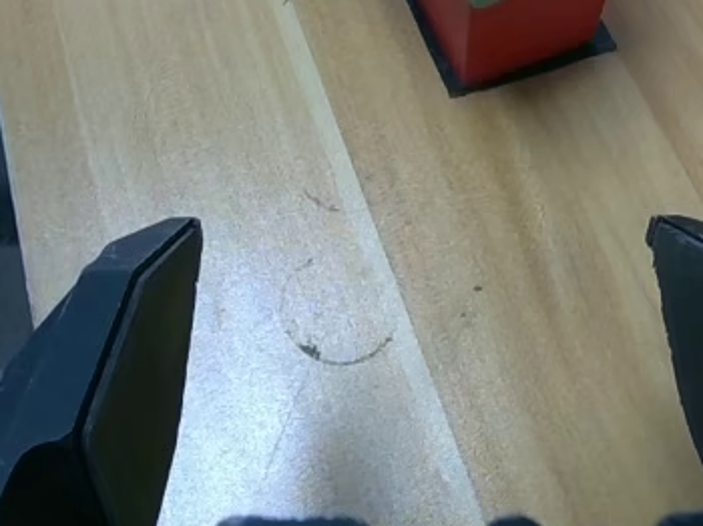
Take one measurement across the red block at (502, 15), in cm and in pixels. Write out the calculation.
Real size: about 4.6 cm
Edges: (424, 12), (598, 19)
Size in the image = sqrt((598 - 424)^2 + (19 - 12)^2) = 174 px
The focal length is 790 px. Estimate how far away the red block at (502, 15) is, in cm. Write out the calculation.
Distance = focal length * real size / size in the image = 790 * 4.6 / 174 = 20.9 cm
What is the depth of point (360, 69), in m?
0.219
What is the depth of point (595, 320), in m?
0.186
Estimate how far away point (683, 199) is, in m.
0.196
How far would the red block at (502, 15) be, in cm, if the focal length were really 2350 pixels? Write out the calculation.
Distance = focal length * real size / size in the image = 2350 * 4.6 / 174 = 62.1 cm
